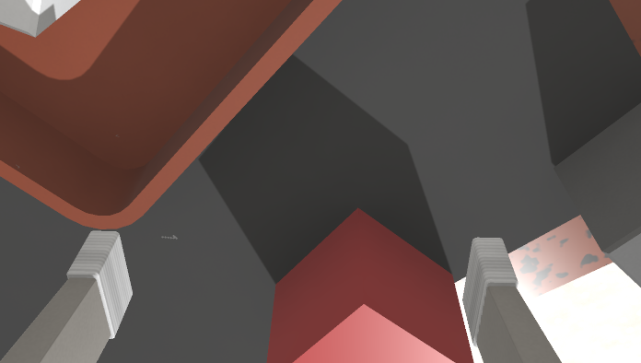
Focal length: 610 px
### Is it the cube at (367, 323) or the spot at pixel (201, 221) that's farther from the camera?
The spot at pixel (201, 221).

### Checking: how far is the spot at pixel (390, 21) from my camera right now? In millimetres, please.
About 189 millimetres.

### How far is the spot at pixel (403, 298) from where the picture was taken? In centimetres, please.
About 20.4 centimetres.

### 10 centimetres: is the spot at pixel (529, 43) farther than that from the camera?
Yes.

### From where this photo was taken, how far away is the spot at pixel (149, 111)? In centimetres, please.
About 20.4 centimetres.

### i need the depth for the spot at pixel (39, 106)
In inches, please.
About 8.0 inches.

